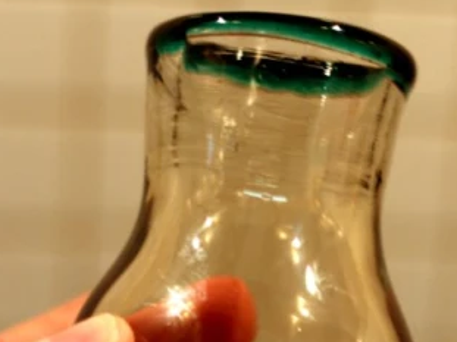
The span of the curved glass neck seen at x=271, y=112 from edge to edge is 1.9 inches.
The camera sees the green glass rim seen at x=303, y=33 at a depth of 11.5 inches.
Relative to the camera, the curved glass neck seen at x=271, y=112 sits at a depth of 11.9 inches.
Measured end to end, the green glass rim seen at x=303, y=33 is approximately 1.9 inches.
